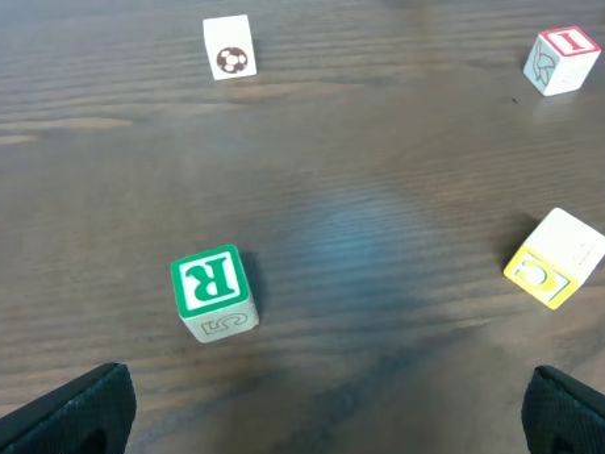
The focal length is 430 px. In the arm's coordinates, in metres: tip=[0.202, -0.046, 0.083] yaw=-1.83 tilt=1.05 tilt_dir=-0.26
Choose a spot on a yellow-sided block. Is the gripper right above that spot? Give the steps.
Yellow-sided block: at (558, 258)
Going straight down, the gripper lands at: (323, 451)
Gap right in the image ≈ 0.104 m
Gap up in the image ≈ 0.073 m
Image right, in the arm's axes = (cos(yaw), sin(yaw)) = (cos(-1.83), sin(-1.83)) = (-0.256, -0.967)
Image up, in the arm's axes = (-sin(yaw), cos(yaw)) = (0.967, -0.256)
Move = gap right * image right + gap up * image up = 0.104 * (-0.256, -0.967) + 0.073 * (0.967, -0.256) = (0.044, -0.119) m
Target = tip + move = (0.202, -0.046) + (0.044, -0.119) = (0.246, -0.165) m
Length of the move = sqrt(0.044^2 + (-0.119)^2) = 0.127 m
Lined up (within 0.02 m)? 0.127 >= 0.02, so no
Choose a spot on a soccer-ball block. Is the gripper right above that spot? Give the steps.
Soccer-ball block: at (228, 48)
Going straight down, the gripper lands at: (323, 451)
Gap right in the image ≈ -0.066 m
Gap up in the image ≈ 0.240 m
Image right, in the arm's axes = (cos(yaw), sin(yaw)) = (cos(-1.83), sin(-1.83)) = (-0.256, -0.967)
Image up, in the arm's axes = (-sin(yaw), cos(yaw)) = (0.967, -0.256)
Move = gap right * image right + gap up * image up = -0.066 * (-0.256, -0.967) + 0.240 * (0.967, -0.256) = (0.249, 0.002) m
Target = tip + move = (0.202, -0.046) + (0.249, 0.002) = (0.451, -0.044) m
Length of the move = sqrt(0.249^2 + 0.002^2) = 0.249 m
Lined up (within 0.02 m)? 0.249 >= 0.02, so no
